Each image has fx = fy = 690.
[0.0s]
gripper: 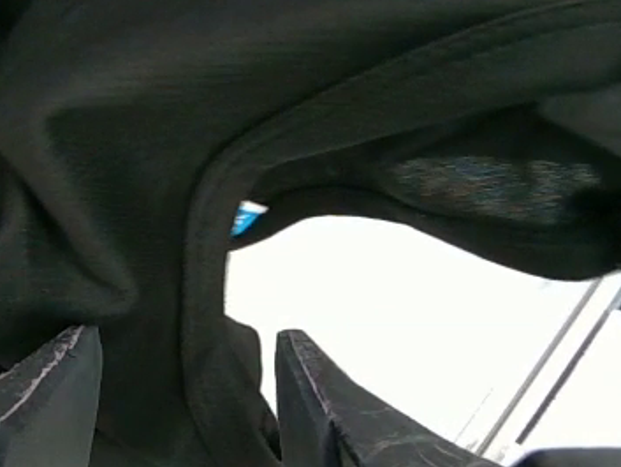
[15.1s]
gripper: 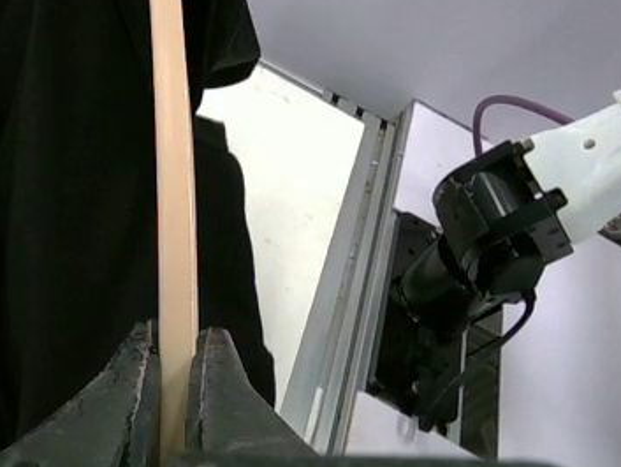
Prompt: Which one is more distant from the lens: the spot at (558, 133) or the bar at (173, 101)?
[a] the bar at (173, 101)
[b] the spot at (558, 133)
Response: b

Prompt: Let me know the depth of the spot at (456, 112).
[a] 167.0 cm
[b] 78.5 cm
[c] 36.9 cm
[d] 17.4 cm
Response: b

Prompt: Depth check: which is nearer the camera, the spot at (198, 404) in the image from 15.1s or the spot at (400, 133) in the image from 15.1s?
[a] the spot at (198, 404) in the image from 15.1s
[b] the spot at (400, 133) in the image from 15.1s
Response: a

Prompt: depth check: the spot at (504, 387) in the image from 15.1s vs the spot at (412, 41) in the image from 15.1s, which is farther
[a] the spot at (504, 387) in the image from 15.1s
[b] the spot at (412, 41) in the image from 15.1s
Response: b

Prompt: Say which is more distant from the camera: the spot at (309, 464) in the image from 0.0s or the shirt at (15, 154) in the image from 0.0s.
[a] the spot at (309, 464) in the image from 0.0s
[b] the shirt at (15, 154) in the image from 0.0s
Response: b

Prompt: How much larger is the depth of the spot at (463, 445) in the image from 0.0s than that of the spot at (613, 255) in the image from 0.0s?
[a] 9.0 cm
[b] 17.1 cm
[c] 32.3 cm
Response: b

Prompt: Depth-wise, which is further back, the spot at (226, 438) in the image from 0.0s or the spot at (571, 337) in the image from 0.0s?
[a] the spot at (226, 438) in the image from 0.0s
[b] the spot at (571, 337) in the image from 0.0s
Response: b

